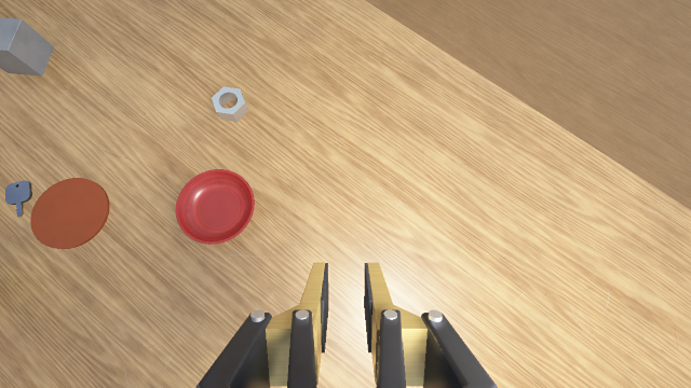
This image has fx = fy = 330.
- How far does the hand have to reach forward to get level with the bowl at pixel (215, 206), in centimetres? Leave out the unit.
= 24.7
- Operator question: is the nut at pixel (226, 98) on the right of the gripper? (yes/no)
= no
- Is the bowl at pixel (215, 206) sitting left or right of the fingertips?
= left
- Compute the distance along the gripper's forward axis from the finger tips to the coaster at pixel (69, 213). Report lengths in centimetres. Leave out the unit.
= 23.6
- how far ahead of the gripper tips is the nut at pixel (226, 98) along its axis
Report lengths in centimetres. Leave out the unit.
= 32.1
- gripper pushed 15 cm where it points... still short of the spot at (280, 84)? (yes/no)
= yes
